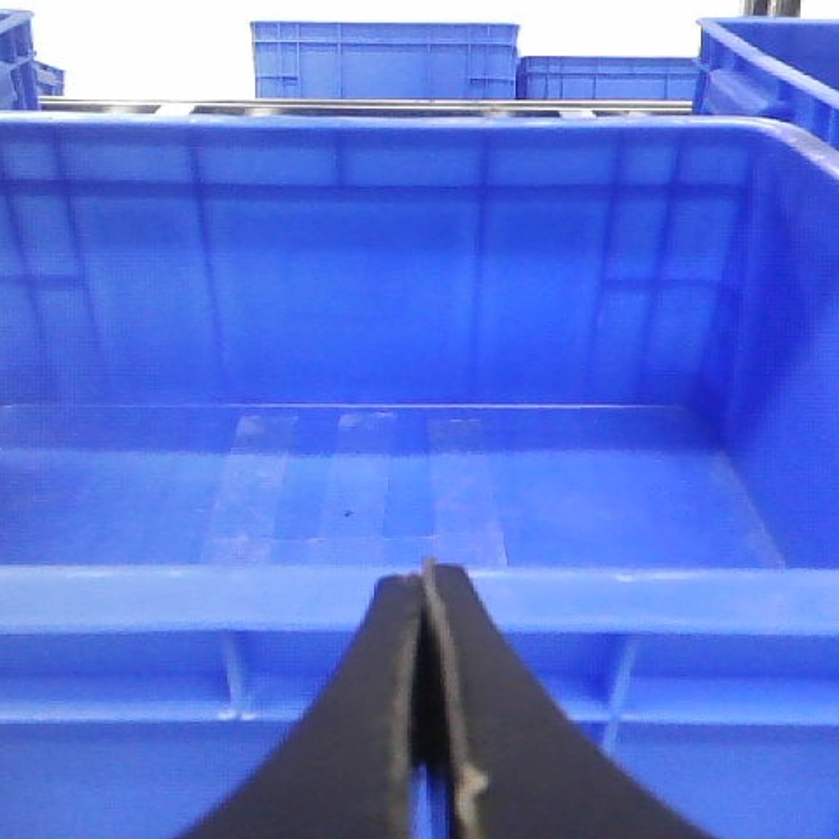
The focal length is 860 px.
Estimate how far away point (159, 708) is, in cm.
15.9
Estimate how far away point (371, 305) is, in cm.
45.4
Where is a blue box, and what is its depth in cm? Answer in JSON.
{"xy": [546, 77], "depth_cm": 175.8}
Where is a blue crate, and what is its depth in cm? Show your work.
Location: (301, 60)
Edge pixels: (253, 59), (516, 62)
Span in the image = sqrt((516 - 253)^2 + (62 - 59)^2) = 263 px
Real span: about 43.3 cm
Depth = focal length * real span / span in the image = 860 * 43.3 / 263 = 141.6 cm
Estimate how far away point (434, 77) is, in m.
1.44
